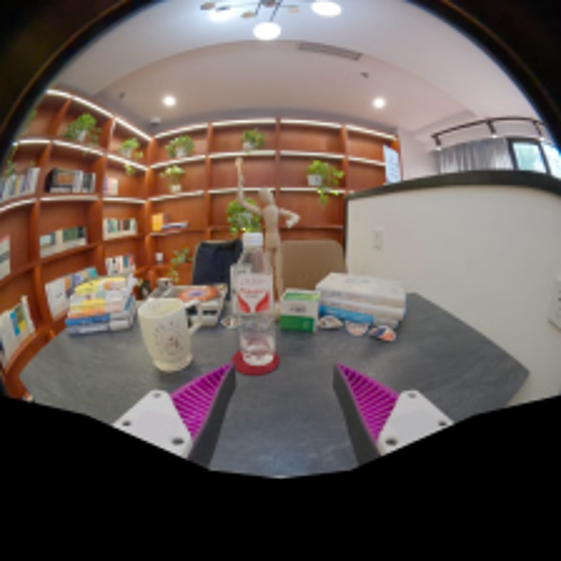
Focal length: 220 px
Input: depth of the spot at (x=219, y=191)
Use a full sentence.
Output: In this image, the depth of the spot at (x=219, y=191) is roughly 2.24m.
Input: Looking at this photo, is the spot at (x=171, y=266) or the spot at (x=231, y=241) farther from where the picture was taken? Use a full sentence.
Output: Of the spot at (x=171, y=266) and the spot at (x=231, y=241), the camera is farther from the spot at (x=171, y=266).
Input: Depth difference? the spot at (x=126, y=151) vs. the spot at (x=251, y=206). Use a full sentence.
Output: Subtracting the depth of the spot at (x=251, y=206) from that of the spot at (x=126, y=151) gives 1.06m.
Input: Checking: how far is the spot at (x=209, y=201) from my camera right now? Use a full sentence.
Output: From the viewpoint of this photo, the spot at (x=209, y=201) is 2.25m away.
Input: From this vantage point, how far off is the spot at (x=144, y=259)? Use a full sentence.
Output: Looking through the camera, the spot at (x=144, y=259) is about 2.39m away.
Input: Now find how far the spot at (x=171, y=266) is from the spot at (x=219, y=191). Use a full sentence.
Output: In the real scene, the spot at (x=219, y=191) and the spot at (x=171, y=266) are separated by 1.04m, point to point.
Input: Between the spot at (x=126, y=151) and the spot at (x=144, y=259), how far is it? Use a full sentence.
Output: The distance from the spot at (x=144, y=259) to the spot at (x=126, y=151) is 1.39m.
